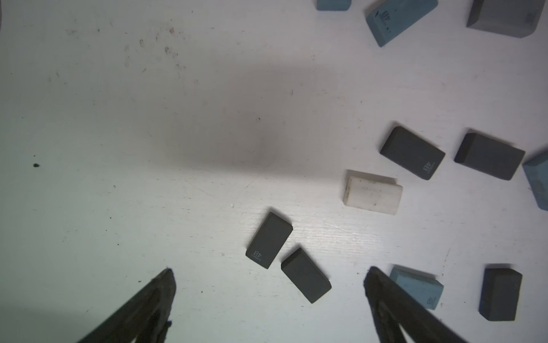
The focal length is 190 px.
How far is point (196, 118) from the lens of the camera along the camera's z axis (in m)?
0.17

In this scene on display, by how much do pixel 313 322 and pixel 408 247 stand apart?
116 mm

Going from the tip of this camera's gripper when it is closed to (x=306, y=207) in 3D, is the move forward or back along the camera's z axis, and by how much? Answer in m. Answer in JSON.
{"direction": "forward", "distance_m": 0.082}

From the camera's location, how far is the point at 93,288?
0.20m

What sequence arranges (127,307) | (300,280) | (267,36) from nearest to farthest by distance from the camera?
1. (127,307)
2. (267,36)
3. (300,280)

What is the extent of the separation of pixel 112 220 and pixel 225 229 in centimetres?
10.9

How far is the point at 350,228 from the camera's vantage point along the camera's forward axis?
0.588 feet

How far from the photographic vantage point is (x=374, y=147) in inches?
6.60

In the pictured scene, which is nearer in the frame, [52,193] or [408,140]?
[408,140]

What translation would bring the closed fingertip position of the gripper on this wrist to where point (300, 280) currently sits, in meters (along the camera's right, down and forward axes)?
(0.027, 0.046, 0.083)

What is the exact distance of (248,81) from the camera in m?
0.16

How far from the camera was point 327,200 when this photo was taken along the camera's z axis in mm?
176

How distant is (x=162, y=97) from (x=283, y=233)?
0.15 meters

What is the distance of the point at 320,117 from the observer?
16.5cm

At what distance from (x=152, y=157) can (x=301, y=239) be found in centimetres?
15.4

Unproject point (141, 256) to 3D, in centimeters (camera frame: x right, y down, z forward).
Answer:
(-12.7, 8.0, 18.9)

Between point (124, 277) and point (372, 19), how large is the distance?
310mm

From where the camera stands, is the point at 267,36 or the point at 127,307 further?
the point at 267,36

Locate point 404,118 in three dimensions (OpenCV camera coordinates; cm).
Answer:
(11.4, -4.0, 16.3)

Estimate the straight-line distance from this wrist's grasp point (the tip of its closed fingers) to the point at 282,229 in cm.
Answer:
7.7

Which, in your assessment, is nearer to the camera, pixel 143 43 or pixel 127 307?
pixel 127 307

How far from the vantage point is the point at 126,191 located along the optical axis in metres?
0.18

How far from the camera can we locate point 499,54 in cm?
15.4

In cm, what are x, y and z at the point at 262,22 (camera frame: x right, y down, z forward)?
(-0.7, -11.1, 15.6)

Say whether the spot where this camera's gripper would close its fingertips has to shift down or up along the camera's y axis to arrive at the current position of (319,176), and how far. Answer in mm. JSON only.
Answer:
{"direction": "up", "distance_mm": 45}

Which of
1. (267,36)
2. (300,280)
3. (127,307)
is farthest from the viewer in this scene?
(300,280)

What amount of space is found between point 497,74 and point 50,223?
418 millimetres
